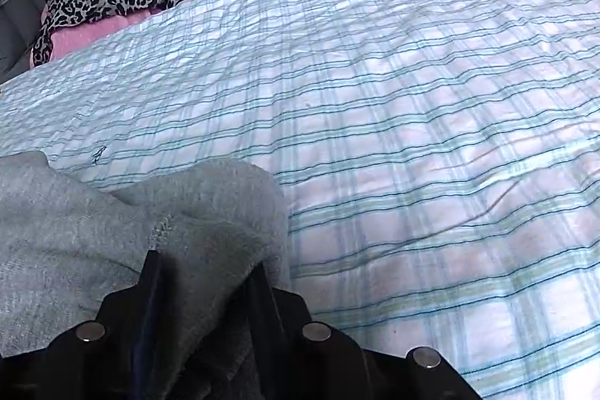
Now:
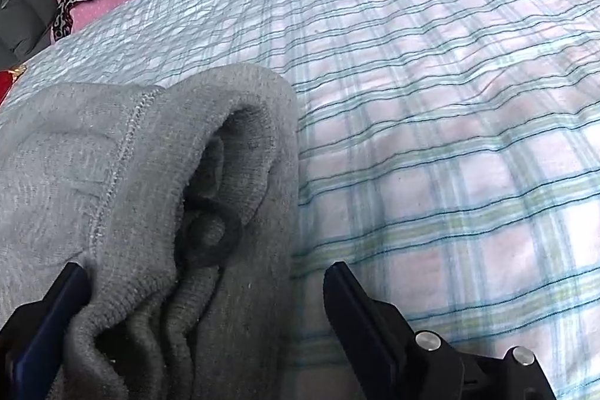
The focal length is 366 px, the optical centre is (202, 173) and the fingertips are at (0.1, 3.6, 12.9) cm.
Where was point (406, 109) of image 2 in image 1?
[407, 226]
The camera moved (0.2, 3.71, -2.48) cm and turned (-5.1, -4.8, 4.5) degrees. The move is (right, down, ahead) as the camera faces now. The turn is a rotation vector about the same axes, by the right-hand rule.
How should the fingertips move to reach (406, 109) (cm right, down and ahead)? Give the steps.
Same point in image 1: (407, 226)
Lens distortion: too large to triangulate
Depth ≈ 16.8 cm
Right of the camera ≈ 10.6 cm
Down from the camera ≈ -3.3 cm
Offset = (right, down, depth) - fingertips = (10.6, -3.3, 16.8) - (0.1, 3.6, 12.9) = (10.5, -6.9, 3.9) cm
Between the fingers? no
